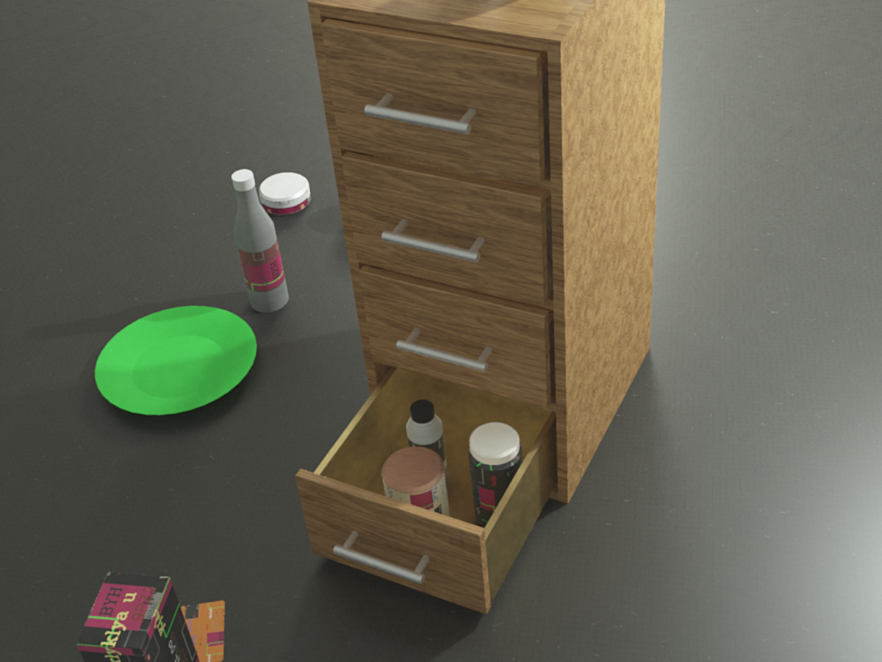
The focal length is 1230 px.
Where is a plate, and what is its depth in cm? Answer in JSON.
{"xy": [176, 360], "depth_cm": 181.3}
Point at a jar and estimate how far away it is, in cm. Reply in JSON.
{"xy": [492, 466], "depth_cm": 142.7}
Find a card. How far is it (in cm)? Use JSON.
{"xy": [206, 629], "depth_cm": 144.7}
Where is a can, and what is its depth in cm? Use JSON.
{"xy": [284, 193], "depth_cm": 206.8}
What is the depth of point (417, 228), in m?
1.349
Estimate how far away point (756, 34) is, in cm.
242.6
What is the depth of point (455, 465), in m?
1.593
